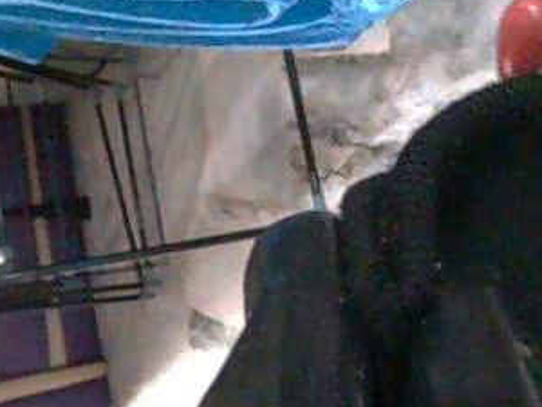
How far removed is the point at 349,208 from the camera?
85 mm

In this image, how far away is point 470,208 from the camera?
0.090m

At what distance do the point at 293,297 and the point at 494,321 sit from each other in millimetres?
20

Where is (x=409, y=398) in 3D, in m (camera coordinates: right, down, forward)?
(0.013, 0.018, 0.067)

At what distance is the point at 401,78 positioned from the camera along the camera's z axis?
1.127 metres

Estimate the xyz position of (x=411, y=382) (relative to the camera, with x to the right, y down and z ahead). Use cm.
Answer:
(1.3, 1.7, 6.8)

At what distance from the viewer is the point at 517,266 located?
0.097m

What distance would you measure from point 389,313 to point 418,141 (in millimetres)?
22

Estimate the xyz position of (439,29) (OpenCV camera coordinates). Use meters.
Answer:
(0.245, -0.252, 1.055)

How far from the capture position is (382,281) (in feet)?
0.248

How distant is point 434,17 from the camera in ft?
3.476

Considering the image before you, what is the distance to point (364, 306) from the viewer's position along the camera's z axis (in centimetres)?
7.4

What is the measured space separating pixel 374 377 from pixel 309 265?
1.5cm

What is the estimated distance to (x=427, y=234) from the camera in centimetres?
7.8

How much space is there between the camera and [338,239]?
0.270 ft
